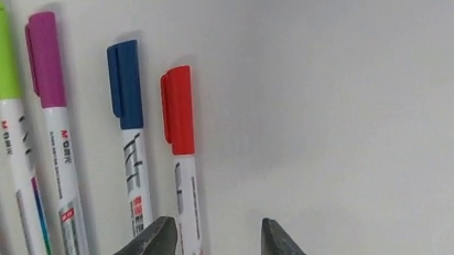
If the blue-capped pen at [122, 55] were pushed sideways until it fit snugly against the purple-capped pen at [42, 33], which way would it travel in the photo, right or left?
Answer:
left
Coming at the purple-capped pen at [42, 33] from the side nearest the gripper: is that from the right or left in the image?
Answer:
right
In a sideways sweep starting at the far left edge of the camera view, does the gripper line up with the blue-capped pen at [122, 55] before or after its current spot?
Answer:
before
